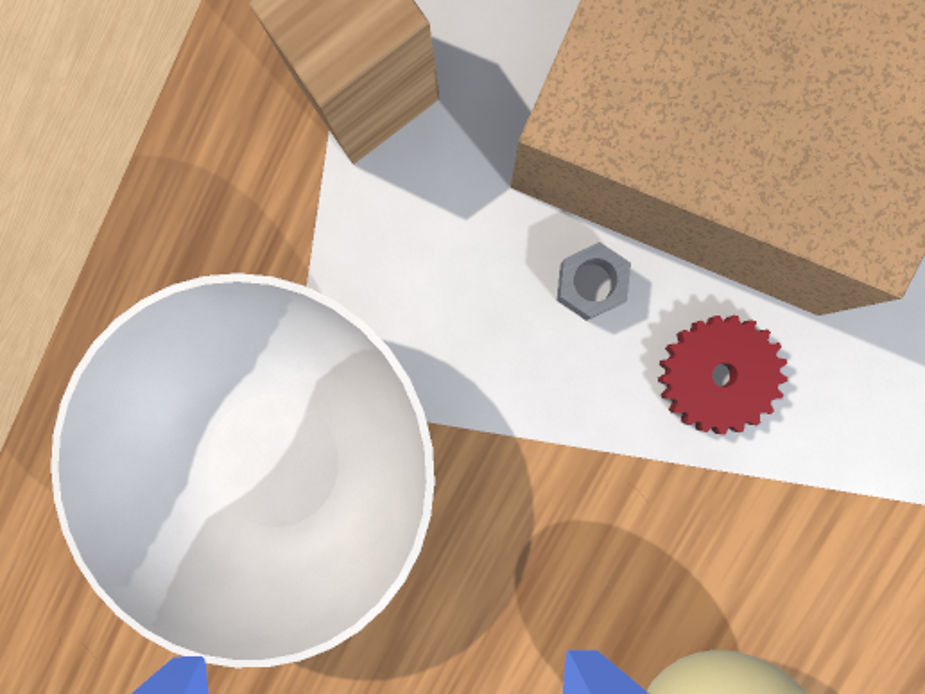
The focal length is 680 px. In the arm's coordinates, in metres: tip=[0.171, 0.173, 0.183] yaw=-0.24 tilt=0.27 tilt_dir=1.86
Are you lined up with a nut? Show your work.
Nut: pixel (608, 266)
Spot straight below the gripper: (438, 516)
Offset right in the picture ≈ 0.068 m
Offset up in the picture ≈ 0.104 m
Picture right, in the arm's axes = (cos(yaw), sin(yaw)) = (cos(-0.24), sin(-0.24)) = (0.971, -0.238)
Picture up, in the arm's axes = (-sin(yaw), cos(yaw)) = (0.238, 0.971)
Move = offset right × picture right + offset up × picture up = 0.068 × (0.971, -0.238) + 0.104 × (0.238, 0.971) = (0.091, 0.085) m
Target = tip + move = (0.171, 0.173) + (0.091, 0.085) = (0.262, 0.258) m
Distance to move = √(0.091² + 0.085²) = 0.125 m
Lined up (within 0.02 m)? 0.125 ≥ 0.02, so no
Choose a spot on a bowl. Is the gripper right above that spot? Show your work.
Bowl: pixel (242, 470)
Spot straight below the gripper: (438, 516)
Offset right in the picture ≈ -0.086 m
Offset up in the picture ≈ 0.020 m
Picture right, in the arm's axes = (cos(yaw), sin(yaw)) = (cos(-0.24), sin(-0.24)) = (0.971, -0.238)
Picture up, in the arm's axes = (-sin(yaw), cos(yaw)) = (0.238, 0.971)
Move = offset right × picture right + offset up × picture up = -0.086 × (0.971, -0.238) + 0.020 × (0.238, 0.971) = (-0.079, 0.040) m
Target = tip + move = (0.171, 0.173) + (-0.079, 0.040) = (0.092, 0.213) m
Distance to move = √((-0.079)² + 0.040²) = 0.089 m
Lined up (within 0.02 m)? 0.089 ≥ 0.02, so no
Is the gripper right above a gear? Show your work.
Gear: pixel (743, 384)
Spot straight below the gripper: (438, 516)
Offset right in the picture ≈ 0.120 m
Offset up in the picture ≈ 0.056 m
Picture right, in the arm's axes = (cos(yaw), sin(yaw)) = (cos(-0.24), sin(-0.24)) = (0.971, -0.238)
Picture up, in the arm's axes = (-sin(yaw), cos(yaw)) = (0.238, 0.971)
Move = offset right × picture right + offset up × picture up = 0.120 × (0.971, -0.238) + 0.056 × (0.238, 0.971) = (0.130, 0.026) m
Target = tip + move = (0.171, 0.173) + (0.130, 0.026) = (0.301, 0.199) m
Distance to move = √(0.130² + 0.026²) = 0.133 m
Lined up (within 0.02 m)? 0.133 ≥ 0.02, so no
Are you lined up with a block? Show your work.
Block: pixel (355, 63)
Spot straight below the gripper: (438, 516)
Offset right in the picture ≈ -0.024 m
Offset up in the picture ≈ 0.164 m
Picture right, in the arm's axes = (cos(yaw), sin(yaw)) = (cos(-0.24), sin(-0.24)) = (0.971, -0.238)
Picture up, in the arm's axes = (-sin(yaw), cos(yaw)) = (0.238, 0.971)
Move = offset right × picture right + offset up × picture up = -0.024 × (0.971, -0.238) + 0.164 × (0.238, 0.971) = (0.016, 0.165) m
Target = tip + move = (0.171, 0.173) + (0.016, 0.165) = (0.187, 0.338) m
Distance to move = √(0.016² + 0.165²) = 0.166 m
Lined up (within 0.02 m)? 0.166 ≥ 0.02, so no
